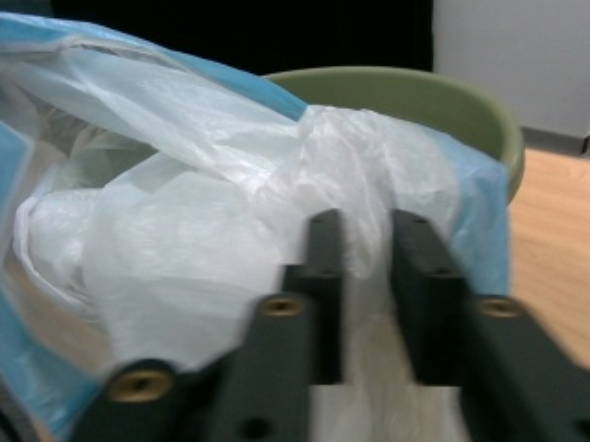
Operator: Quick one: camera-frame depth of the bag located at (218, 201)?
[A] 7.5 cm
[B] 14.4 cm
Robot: [B] 14.4 cm
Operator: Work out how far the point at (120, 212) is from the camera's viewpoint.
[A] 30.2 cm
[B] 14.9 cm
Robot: [B] 14.9 cm
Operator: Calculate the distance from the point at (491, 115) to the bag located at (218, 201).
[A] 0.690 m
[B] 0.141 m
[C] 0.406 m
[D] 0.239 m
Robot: [B] 0.141 m
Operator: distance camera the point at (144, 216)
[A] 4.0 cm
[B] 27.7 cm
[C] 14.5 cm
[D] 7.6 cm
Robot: [C] 14.5 cm
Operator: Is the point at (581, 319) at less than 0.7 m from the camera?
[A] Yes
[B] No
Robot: [A] Yes
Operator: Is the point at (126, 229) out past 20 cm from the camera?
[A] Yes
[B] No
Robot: [B] No
